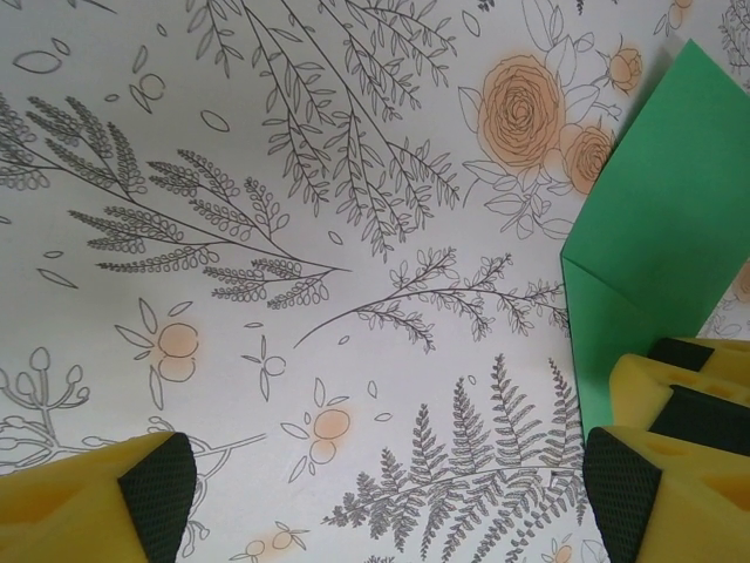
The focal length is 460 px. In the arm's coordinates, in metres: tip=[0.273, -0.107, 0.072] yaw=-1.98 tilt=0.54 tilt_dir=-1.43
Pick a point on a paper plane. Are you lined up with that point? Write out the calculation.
Paper plane: pixel (656, 235)
Going straight down, the gripper lands at: (301, 361)
Gap right in the picture ≈ 0.164 m
Gap up in the picture ≈ 0.034 m
Picture right, in the arm's axes = (cos(yaw), sin(yaw)) = (cos(-1.98), sin(-1.98)) = (-0.398, -0.917)
Picture up, in the arm's axes = (-sin(yaw), cos(yaw)) = (0.917, -0.398)
Move = gap right × picture right + gap up × picture up = 0.164 × (-0.398, -0.917) + 0.034 × (0.917, -0.398) = (-0.034, -0.164) m
New position = tip + move = (0.273, -0.107) + (-0.034, -0.164) = (0.239, -0.271) m
Distance to move = √((-0.034)² + (-0.164)²) = 0.167 m
Lined up (within 0.02 m)? 0.167 ≥ 0.02, so no
